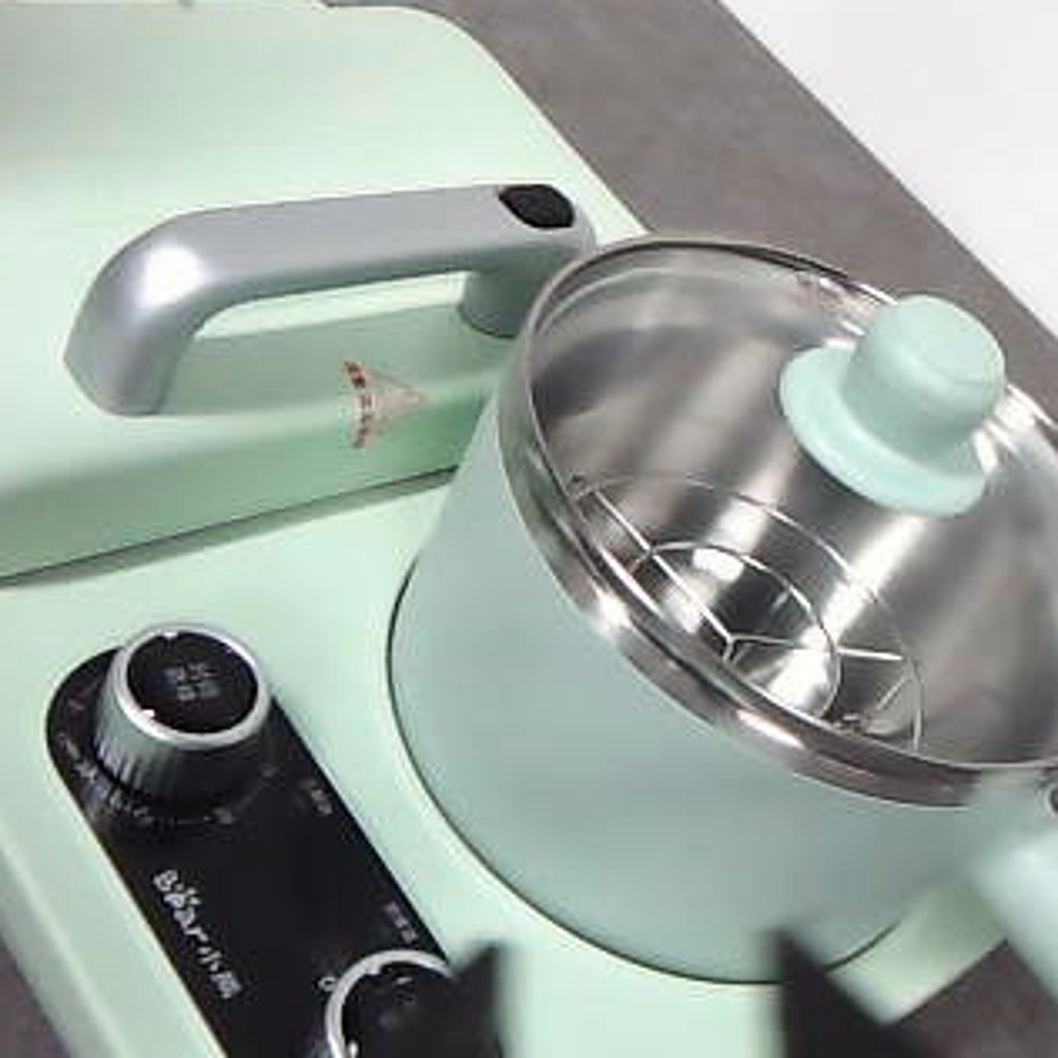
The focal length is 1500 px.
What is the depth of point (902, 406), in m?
0.301
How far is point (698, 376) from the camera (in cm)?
37.3
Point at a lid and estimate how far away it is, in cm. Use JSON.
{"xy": [922, 604], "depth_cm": 38.1}
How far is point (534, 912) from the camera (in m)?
0.337
